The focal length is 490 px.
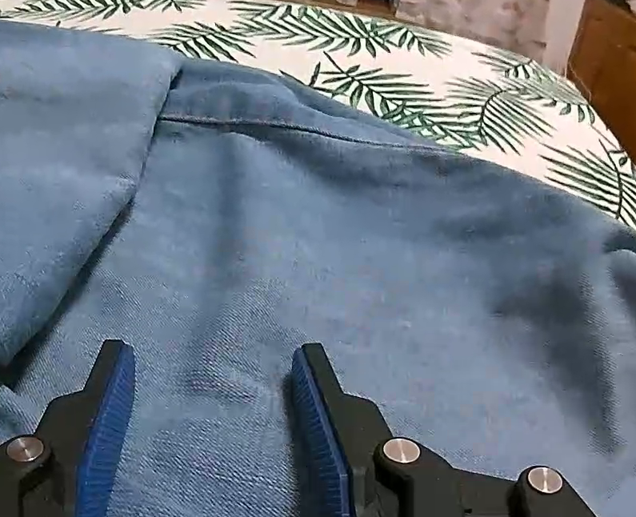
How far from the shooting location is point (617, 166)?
0.247 meters

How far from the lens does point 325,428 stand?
0.091 meters

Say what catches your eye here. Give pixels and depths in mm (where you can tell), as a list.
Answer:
- denim (296, 231)
- palm-leaf bedsheet (378, 38): 313 mm

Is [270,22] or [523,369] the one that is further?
[270,22]

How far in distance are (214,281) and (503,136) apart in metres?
0.173

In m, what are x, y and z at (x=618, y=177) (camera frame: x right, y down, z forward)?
(0.170, -0.041, 0.237)

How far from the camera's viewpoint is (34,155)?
147 mm

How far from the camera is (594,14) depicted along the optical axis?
1.610 m

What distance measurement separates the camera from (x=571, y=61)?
71.22 inches

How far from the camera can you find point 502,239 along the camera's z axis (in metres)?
0.161

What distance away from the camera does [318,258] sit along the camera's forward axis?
15.4 centimetres

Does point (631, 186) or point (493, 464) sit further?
point (631, 186)

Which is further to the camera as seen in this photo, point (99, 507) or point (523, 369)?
point (523, 369)

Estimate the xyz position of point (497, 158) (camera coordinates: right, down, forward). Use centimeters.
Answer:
(8.6, -4.5, 22.1)

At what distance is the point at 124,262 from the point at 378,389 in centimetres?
8.5

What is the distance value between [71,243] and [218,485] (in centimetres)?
8.0

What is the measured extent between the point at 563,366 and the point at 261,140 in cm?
13.6

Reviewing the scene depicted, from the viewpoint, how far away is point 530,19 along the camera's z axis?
1724mm
